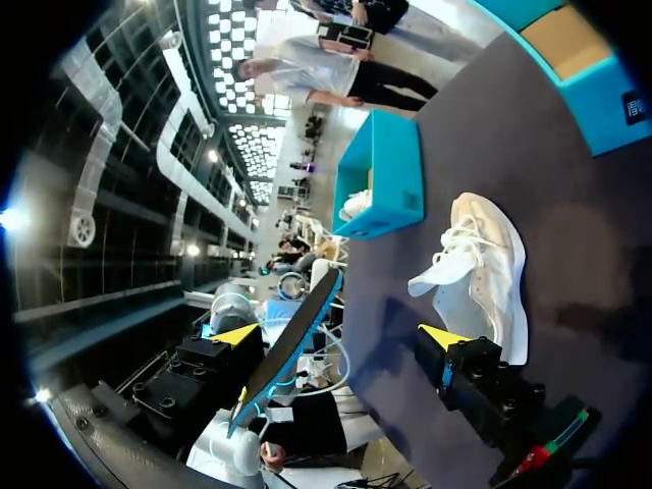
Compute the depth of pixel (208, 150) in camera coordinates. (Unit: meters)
5.907 meters
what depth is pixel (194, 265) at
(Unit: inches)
241.5 inches
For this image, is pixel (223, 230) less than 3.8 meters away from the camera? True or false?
false
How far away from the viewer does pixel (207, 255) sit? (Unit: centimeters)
682.3 centimeters
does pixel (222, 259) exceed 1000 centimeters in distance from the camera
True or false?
false
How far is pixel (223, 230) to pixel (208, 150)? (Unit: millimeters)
3100 millimeters
